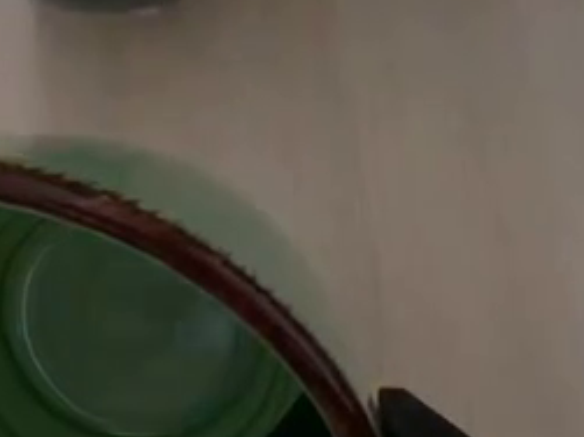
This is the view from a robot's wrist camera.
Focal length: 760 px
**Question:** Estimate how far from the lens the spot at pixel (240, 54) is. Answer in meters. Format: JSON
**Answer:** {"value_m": 0.239}

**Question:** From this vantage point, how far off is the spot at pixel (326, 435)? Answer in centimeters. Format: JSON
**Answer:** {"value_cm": 8.4}

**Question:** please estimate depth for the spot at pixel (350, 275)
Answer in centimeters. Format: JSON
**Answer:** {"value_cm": 22.4}

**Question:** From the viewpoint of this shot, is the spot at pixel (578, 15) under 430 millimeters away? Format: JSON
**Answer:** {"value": true}

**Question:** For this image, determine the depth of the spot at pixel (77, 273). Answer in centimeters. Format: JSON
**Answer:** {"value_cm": 14.9}

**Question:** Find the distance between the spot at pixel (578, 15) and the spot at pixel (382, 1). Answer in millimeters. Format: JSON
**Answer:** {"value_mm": 58}

